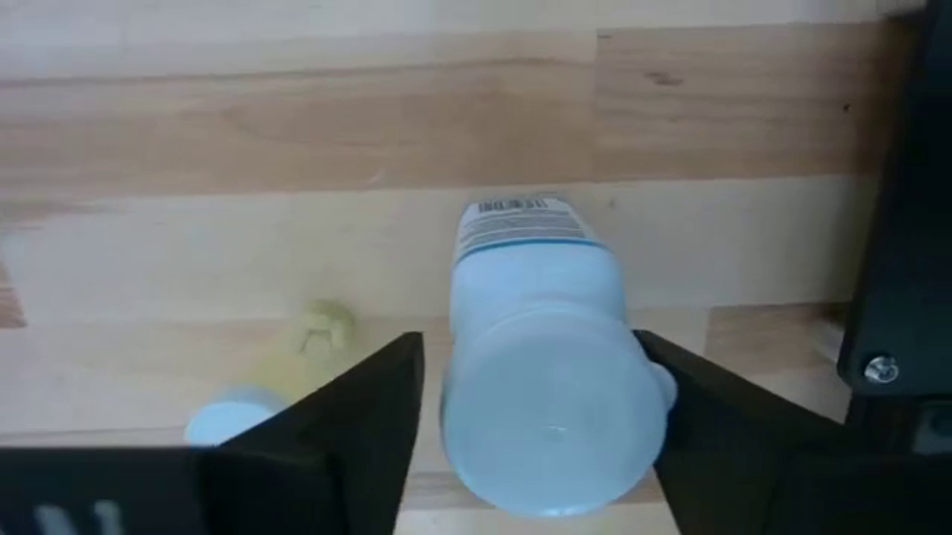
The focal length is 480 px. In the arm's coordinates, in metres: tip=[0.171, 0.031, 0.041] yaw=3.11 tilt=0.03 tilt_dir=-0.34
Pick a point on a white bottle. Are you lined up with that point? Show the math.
White bottle: at (539, 357)
Going straight down, the gripper lands at: (528, 351)
Gap right in the image ≈ -0.002 m
Gap up in the image ≈ 0.018 m
Image right, in the arm's axes = (cos(yaw), sin(yaw)) = (cos(3.11), sin(3.11)) = (-1.000, 0.032)
Image up, in the arm's axes = (-sin(yaw), cos(yaw)) = (-0.032, -1.000)
Move = gap right × image right + gap up × image up = -0.002 × (-1.000, 0.032) + 0.018 × (-0.032, -1.000) = (0.001, -0.018) m
New position = tip + move = (0.171, 0.031) + (0.001, -0.018) = (0.172, 0.013) m
Distance to move = √(0.001² + (-0.018)²) = 0.018 m
Lined up (within 0.02 m)? 0.018 < 0.02, so yes
